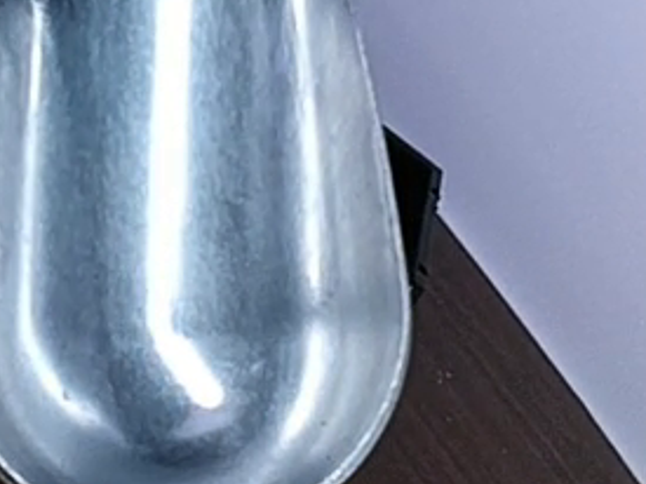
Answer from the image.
### What is the distance between the camera and the point at (290, 8) in meters?
0.121 meters

### What is the distance between the camera and the point at (142, 8) in meters?
0.117 meters

### What is the distance between the camera and the point at (372, 8) in meters?
0.730 meters

### What is the distance between the camera and the point at (43, 193) in meters?
0.102 meters

### What is the distance between the camera and the point at (334, 440) in meters?
0.096 meters

### What is the distance between the camera and the point at (572, 132) in meters?
0.650 meters

